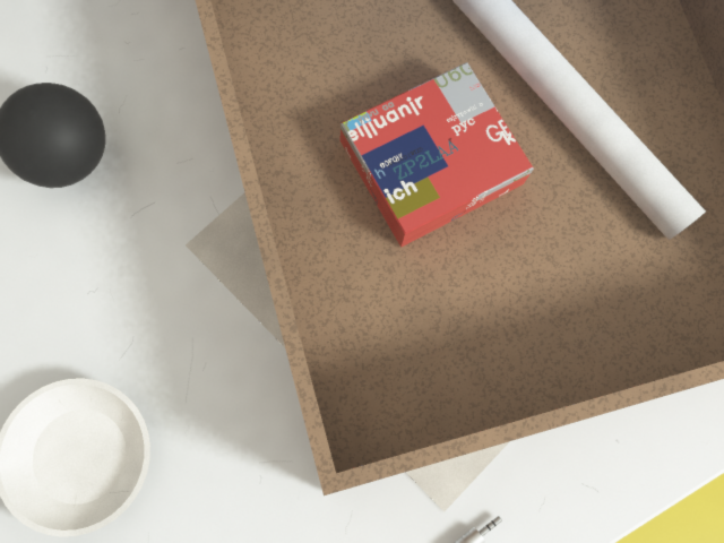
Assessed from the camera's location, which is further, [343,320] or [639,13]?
[639,13]

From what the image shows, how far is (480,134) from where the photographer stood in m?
0.43

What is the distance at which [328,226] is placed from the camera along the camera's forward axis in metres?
0.45

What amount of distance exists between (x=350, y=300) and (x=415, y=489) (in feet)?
0.35

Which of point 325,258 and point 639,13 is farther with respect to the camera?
point 639,13

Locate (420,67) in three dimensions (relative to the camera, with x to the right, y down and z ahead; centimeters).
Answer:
(3.5, -12.4, 47.3)

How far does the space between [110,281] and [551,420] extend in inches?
9.82

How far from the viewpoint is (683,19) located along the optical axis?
1.600 feet

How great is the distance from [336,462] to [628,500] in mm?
158

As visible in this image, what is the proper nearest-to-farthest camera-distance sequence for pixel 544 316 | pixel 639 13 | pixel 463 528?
pixel 463 528
pixel 544 316
pixel 639 13

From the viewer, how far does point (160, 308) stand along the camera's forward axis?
1.420ft

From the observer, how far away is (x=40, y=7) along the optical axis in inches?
18.76

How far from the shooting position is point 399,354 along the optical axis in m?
0.43

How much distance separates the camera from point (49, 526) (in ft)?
1.27

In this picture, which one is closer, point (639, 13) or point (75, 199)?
point (75, 199)

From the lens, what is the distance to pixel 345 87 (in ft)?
1.53

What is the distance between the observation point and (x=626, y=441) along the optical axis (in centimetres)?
42.4

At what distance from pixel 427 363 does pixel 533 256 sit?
0.09 m

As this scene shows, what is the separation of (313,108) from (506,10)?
12.6cm

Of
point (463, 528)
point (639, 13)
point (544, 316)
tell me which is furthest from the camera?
point (639, 13)

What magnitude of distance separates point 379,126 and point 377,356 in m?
0.13

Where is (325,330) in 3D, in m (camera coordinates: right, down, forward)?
(-0.020, 0.033, 0.430)

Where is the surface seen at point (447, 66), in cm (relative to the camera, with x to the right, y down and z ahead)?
(5.2, -12.5, 47.4)
